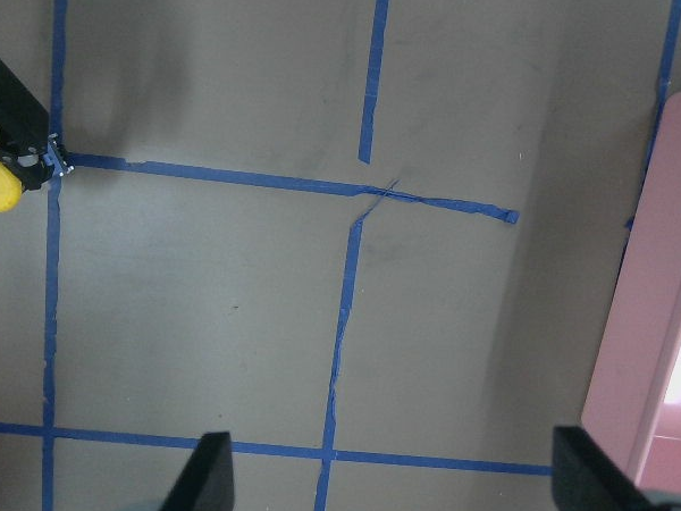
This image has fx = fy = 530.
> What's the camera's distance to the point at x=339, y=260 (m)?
The depth is 0.441 m.
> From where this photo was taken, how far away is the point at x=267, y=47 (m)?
0.406 m, roughly.
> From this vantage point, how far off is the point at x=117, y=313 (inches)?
Depth: 17.4 in.
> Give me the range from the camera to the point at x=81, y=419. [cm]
Maybe 46.0 cm.
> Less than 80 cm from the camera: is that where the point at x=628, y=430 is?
Yes.
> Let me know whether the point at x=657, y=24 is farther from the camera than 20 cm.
Yes.
